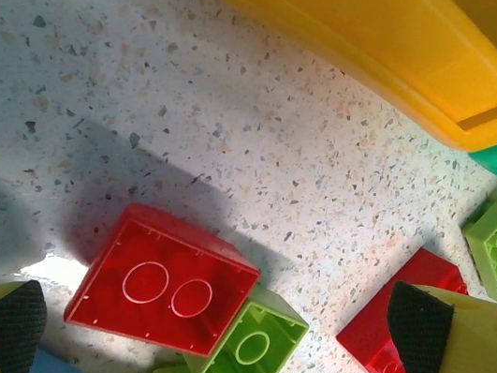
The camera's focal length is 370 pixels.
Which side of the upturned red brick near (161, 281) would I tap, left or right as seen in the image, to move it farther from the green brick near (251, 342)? right
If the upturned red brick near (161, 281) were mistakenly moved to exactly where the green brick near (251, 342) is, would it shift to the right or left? right
